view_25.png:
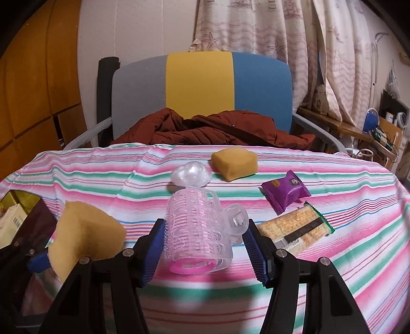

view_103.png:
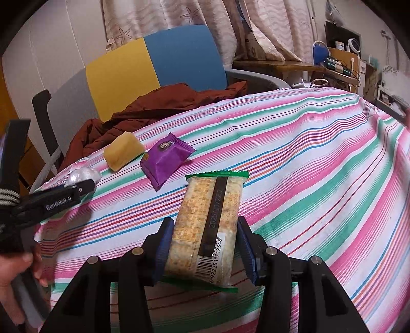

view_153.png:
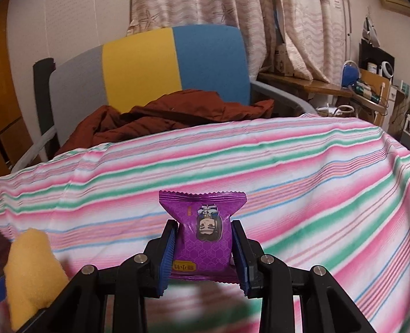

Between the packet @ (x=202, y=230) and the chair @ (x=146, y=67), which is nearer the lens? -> packet
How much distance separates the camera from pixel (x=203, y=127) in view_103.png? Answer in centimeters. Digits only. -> 24.5
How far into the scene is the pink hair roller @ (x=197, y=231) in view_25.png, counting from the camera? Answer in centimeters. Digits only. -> 9.9
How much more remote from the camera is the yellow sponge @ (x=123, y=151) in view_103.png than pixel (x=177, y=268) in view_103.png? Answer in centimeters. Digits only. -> 11.3
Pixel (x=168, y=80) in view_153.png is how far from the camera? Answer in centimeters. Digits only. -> 78.0
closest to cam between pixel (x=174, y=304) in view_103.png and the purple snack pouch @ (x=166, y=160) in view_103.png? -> pixel (x=174, y=304) in view_103.png
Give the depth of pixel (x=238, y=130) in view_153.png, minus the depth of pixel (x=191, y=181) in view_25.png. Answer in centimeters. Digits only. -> 15.1
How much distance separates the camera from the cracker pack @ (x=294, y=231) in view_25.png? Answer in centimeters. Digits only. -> 14.2
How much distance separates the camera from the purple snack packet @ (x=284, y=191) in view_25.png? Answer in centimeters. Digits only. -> 18.7
